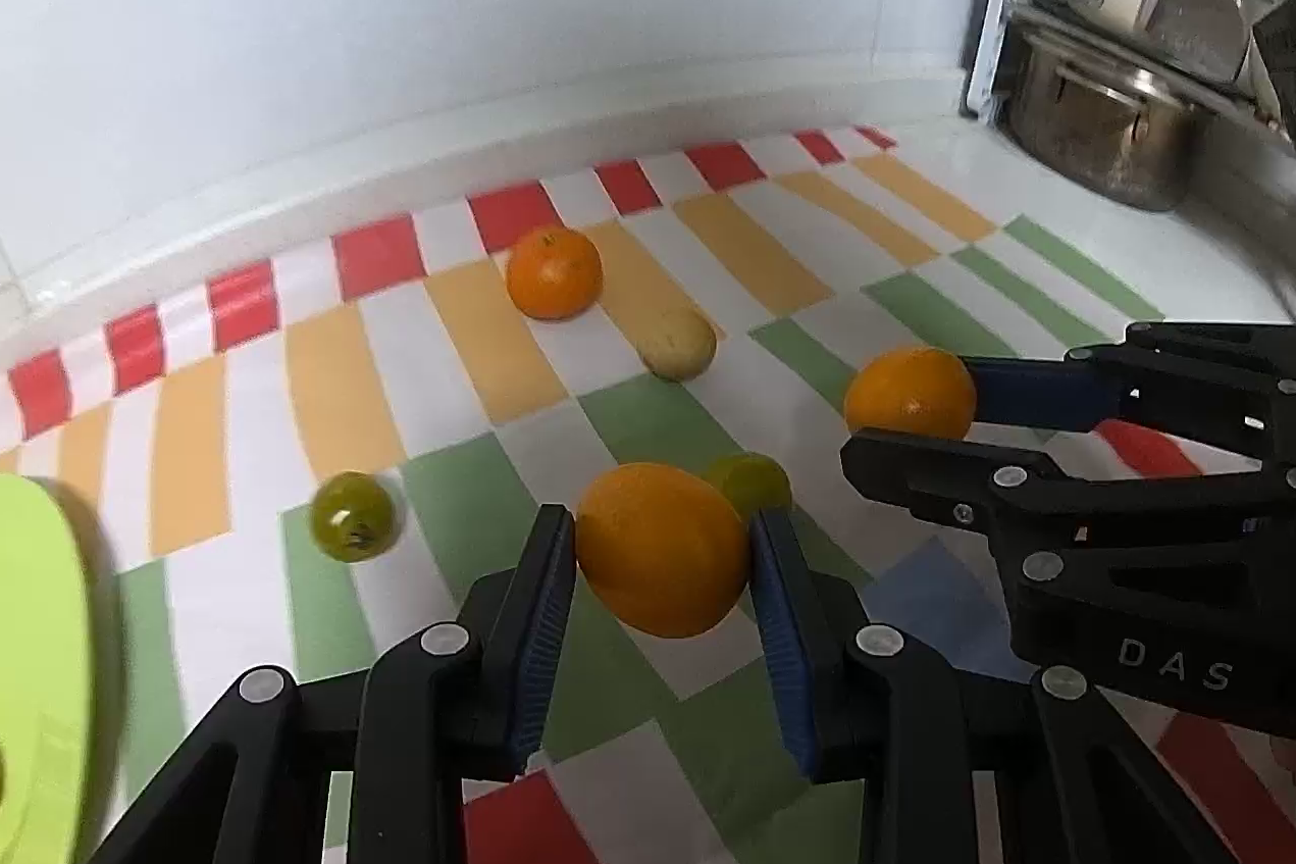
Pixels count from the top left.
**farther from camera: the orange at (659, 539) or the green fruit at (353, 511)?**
green fruit

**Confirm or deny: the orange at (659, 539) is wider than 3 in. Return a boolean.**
False

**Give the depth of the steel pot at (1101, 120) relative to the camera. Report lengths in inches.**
15

